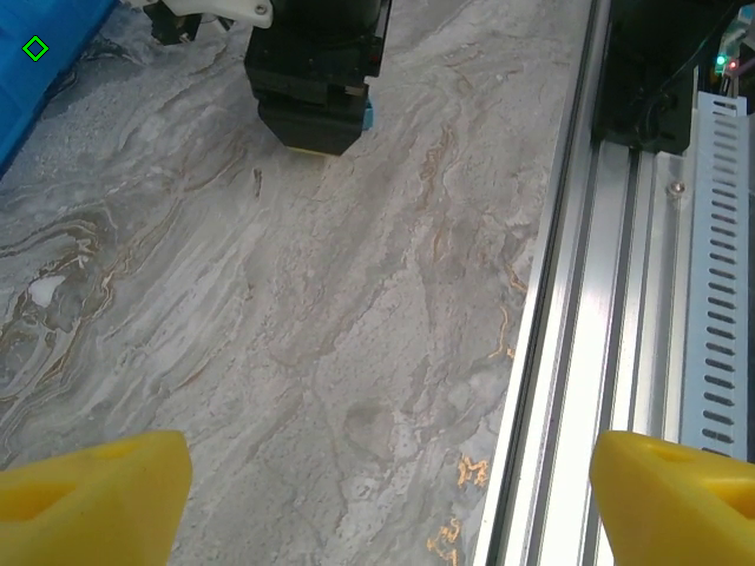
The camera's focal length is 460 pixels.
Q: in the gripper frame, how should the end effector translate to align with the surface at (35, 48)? 23.0 centimeters to the left and 8.1 centimeters up in the end effector's frame.
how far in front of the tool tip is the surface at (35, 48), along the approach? Close to 26.3 centimeters.
